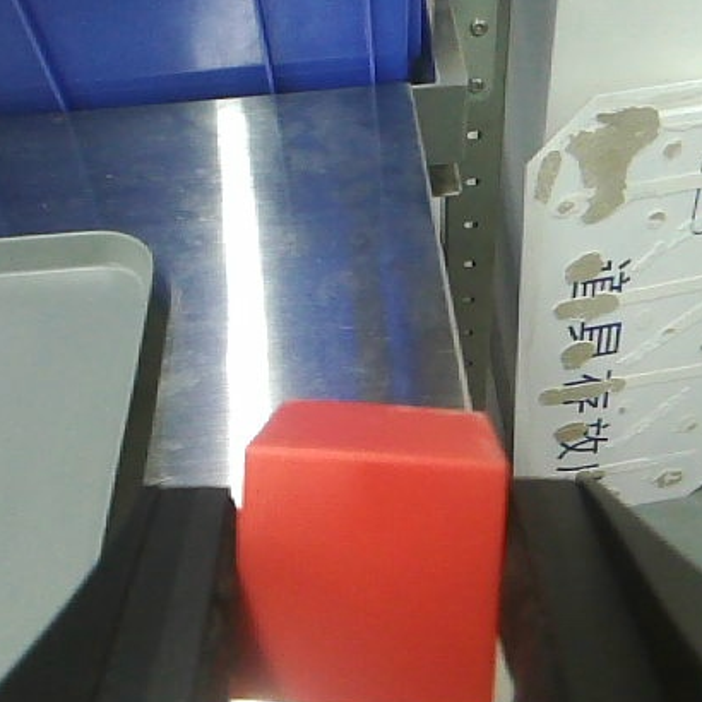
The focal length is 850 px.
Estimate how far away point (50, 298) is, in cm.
39.5
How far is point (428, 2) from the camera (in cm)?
58.7
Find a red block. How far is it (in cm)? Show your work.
Position in the image: (370, 547)
Edges: (236, 549), (501, 569)
Apparent size = √((501 − 236)² + (569 − 549)²) = 266 px
True size ≈ 3.1 cm
Depth = focal length × true size ÷ apparent size = 850 × 3.1 ÷ 266 = 9.9 cm
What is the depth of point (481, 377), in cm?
96.0
